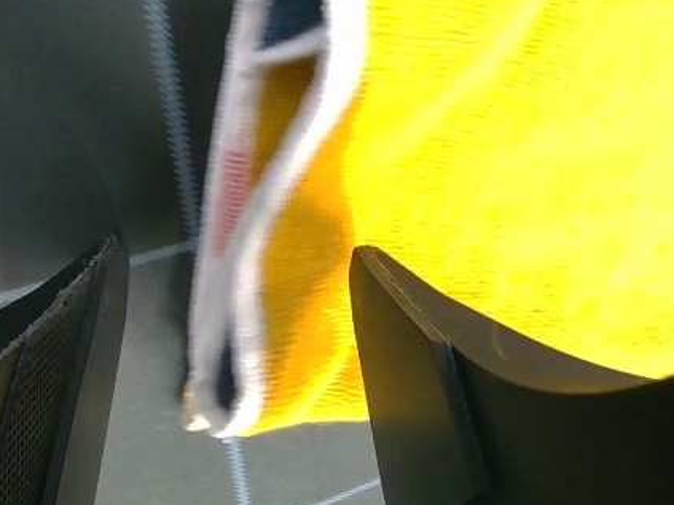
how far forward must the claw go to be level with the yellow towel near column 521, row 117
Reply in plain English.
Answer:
Along the gripper's pointing direction, the yellow towel near column 521, row 117 lies ahead of the fingertips by 2.9 cm.
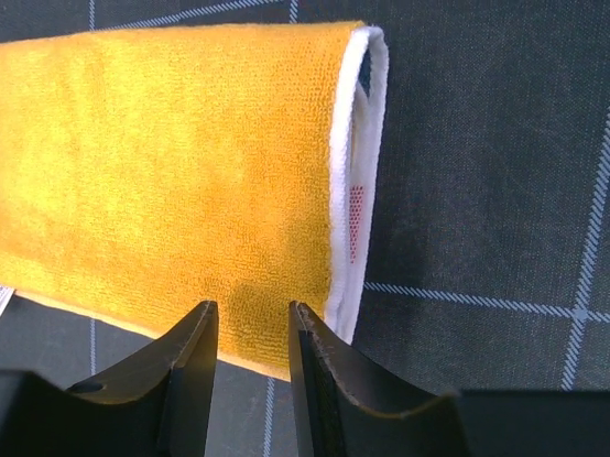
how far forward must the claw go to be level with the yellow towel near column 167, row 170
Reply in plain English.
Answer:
Along the gripper's pointing direction, the yellow towel near column 167, row 170 lies ahead of the fingertips by 5.7 cm.
